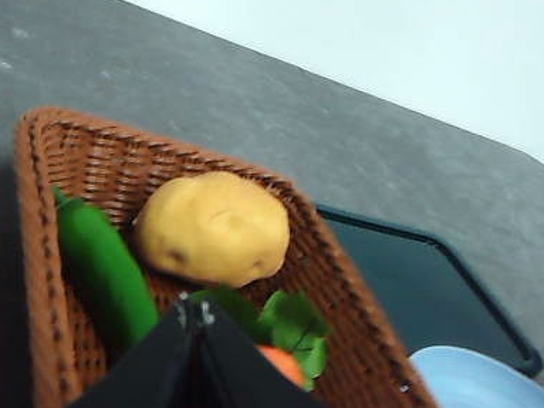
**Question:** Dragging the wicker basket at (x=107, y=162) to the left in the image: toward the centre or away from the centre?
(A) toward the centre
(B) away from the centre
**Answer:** B

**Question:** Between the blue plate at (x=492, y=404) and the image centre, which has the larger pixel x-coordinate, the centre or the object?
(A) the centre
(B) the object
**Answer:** B

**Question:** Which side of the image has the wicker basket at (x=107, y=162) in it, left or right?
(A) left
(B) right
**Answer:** A

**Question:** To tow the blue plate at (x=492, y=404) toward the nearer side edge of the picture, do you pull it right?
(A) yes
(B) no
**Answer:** A

